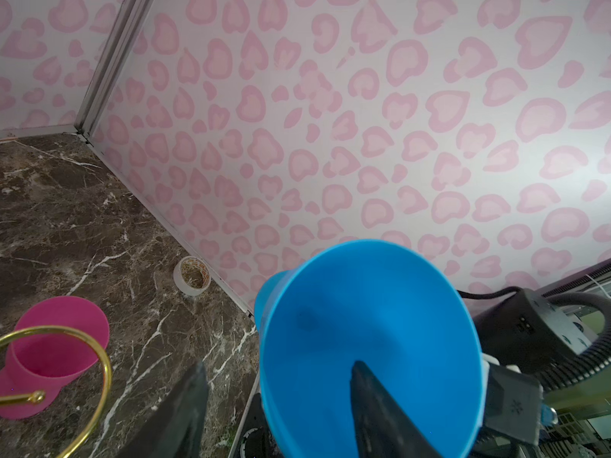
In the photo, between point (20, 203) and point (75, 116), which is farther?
point (75, 116)

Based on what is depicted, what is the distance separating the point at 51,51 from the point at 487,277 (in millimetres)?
1013

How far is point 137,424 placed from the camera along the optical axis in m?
0.38

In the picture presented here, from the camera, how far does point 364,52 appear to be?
50.5cm

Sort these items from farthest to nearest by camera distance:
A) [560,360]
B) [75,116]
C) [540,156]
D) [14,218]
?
[75,116], [540,156], [14,218], [560,360]

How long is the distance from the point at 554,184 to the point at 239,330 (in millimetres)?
729

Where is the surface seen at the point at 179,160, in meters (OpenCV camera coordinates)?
(-0.332, -0.169, 0.638)

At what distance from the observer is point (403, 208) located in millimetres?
612

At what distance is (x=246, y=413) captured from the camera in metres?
0.54

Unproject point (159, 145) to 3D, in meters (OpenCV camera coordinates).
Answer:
(-0.383, -0.203, 0.630)

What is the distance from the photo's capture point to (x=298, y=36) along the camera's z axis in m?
0.50

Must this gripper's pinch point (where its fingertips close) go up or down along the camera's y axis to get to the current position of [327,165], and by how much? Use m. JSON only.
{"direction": "up", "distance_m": 0.188}

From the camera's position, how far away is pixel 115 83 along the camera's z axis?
575mm

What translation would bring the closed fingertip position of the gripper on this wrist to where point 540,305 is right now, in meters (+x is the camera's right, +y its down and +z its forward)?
(0.196, 0.006, 0.133)

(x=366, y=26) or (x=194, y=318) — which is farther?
(x=194, y=318)

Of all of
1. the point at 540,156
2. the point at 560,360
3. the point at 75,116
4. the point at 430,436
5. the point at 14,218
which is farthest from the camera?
the point at 75,116

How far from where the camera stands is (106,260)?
1.553ft

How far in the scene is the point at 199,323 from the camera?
22.22 inches

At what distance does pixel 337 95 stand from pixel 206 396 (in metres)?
0.56

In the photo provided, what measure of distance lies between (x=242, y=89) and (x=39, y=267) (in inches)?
19.51

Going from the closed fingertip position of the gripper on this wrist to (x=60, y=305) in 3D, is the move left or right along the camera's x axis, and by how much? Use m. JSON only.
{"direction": "left", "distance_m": 0.272}

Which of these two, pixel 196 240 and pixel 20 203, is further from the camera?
pixel 196 240

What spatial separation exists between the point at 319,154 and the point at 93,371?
0.56m

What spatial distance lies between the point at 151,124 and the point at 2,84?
25.9cm

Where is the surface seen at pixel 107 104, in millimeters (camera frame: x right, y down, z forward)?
(-506, -297, 600)

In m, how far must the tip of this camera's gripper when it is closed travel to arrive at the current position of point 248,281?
0.69

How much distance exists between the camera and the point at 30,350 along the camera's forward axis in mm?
281
